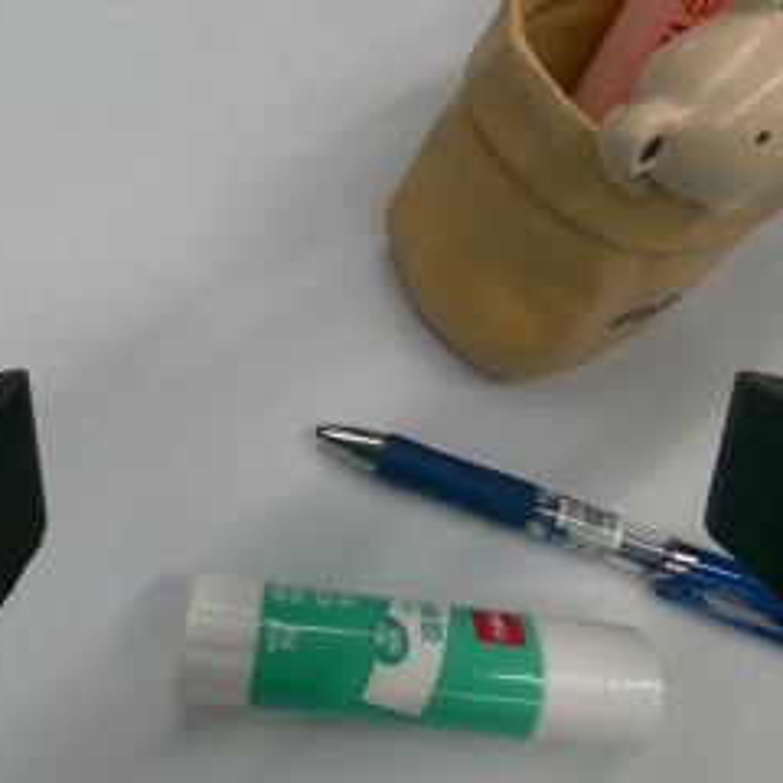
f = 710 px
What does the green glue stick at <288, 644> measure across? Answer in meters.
0.023
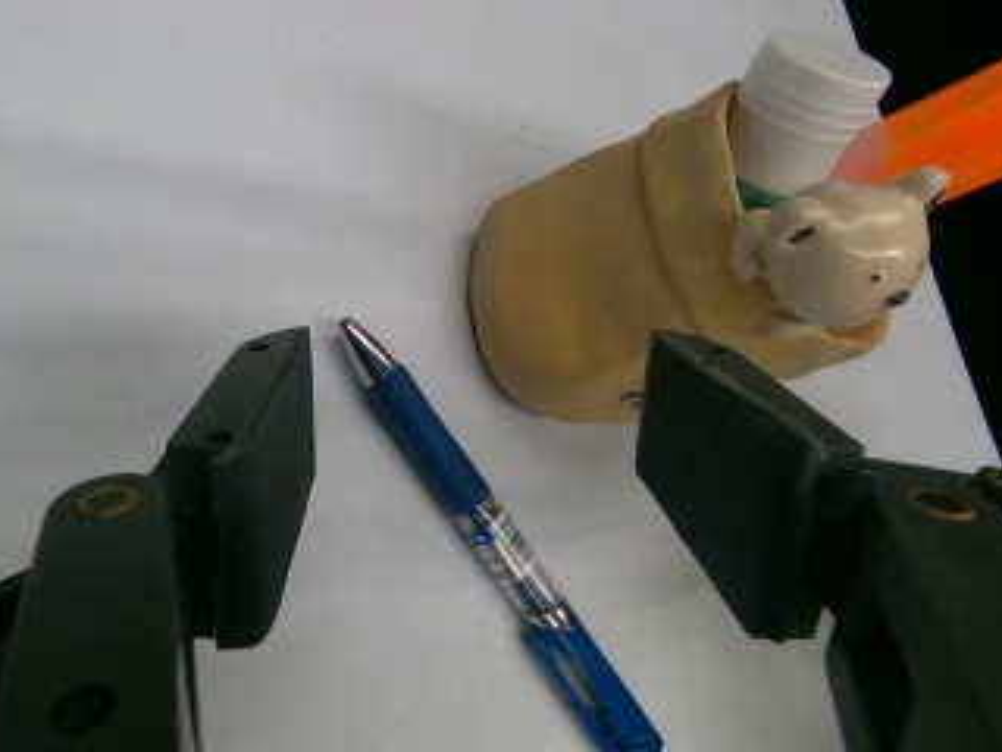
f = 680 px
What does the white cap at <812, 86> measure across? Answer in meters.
0.024
